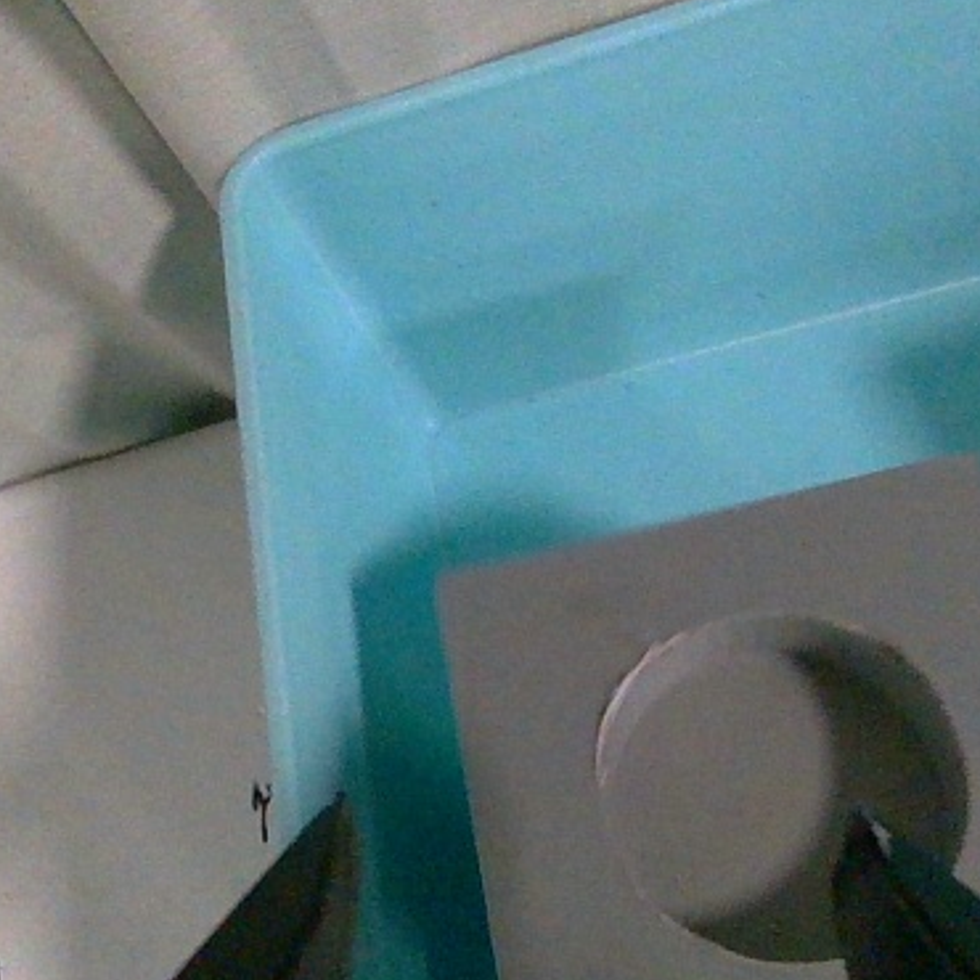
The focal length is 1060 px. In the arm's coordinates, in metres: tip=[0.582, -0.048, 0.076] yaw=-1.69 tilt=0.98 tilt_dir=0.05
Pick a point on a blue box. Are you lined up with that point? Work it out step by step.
Blue box: at (878, 207)
Spot straight below the gripper: (626, 910)
Offset right in the image ≈ 0.060 m
Offset up in the image ≈ 0.156 m
Image right, in the arm's axes = (cos(yaw), sin(yaw)) = (cos(-1.69), sin(-1.69)) = (-0.119, -0.993)
Image up, in the arm's axes = (-sin(yaw), cos(yaw)) = (0.993, -0.119)
Move = offset right · image right + offset up · image up = 0.060 · (-0.119, -0.993) + 0.156 · (0.993, -0.119) = (0.148, -0.078) m
New position = tip + move = (0.582, -0.048) + (0.148, -0.078) = (0.730, -0.126) m
Length of the move = √(0.148² + (-0.078)²) = 0.167 m
Lined up (within 0.02 m)? 0.167 ≥ 0.02, so no
